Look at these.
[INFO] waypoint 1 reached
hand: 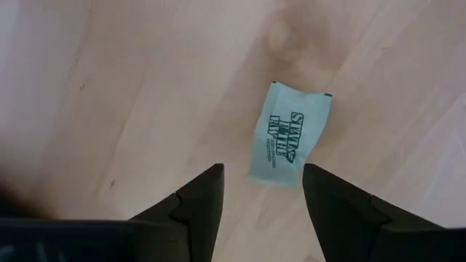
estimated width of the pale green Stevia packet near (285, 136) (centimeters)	3.5
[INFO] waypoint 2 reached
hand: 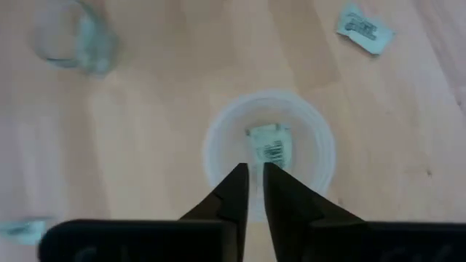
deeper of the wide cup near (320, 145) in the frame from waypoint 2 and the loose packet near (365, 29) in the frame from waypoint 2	loose packet
